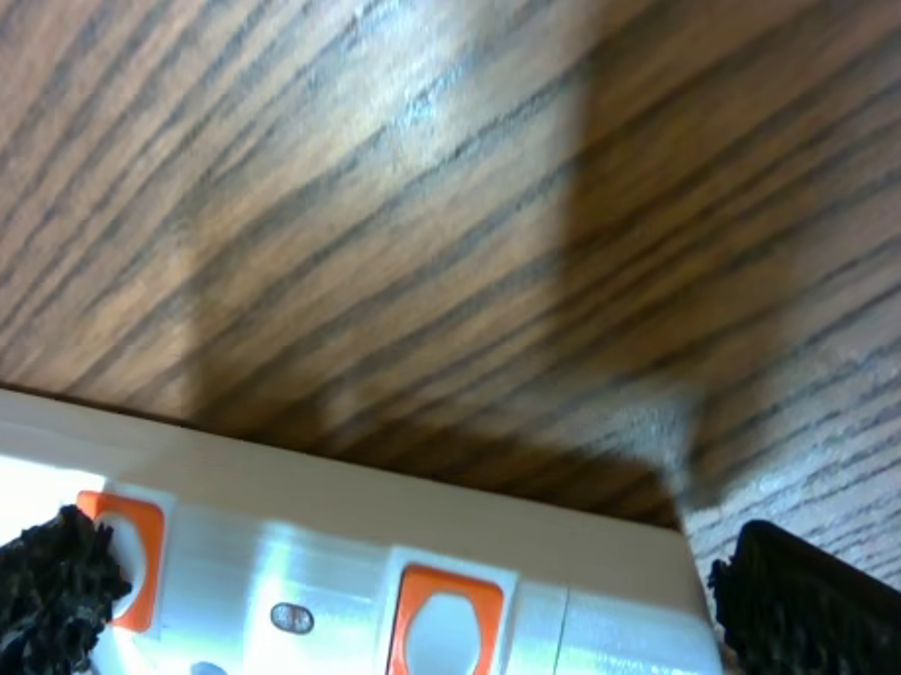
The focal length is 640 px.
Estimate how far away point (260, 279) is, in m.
0.10
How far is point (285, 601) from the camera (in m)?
0.10
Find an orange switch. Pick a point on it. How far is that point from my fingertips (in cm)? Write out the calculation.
Where the fingertips would meet: pixel (425, 552), depth ≈ 9.5 cm
Orange switch: pixel (446, 624), depth ≈ 9.2 cm
Ahead = object depth - fingertip depth = 9.2 - 9.5 = -0.3 cm
Right of the fingertips ≈ 0.3 cm
Down from the fingertips ≈ 1.0 cm
Total distance = √(ahead² + right² + down²) = √((-0.3)² + 0.3² + 1.0²) = 1.1 cm
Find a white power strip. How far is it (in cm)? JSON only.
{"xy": [317, 566], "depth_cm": 9.4}
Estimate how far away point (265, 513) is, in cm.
9.7
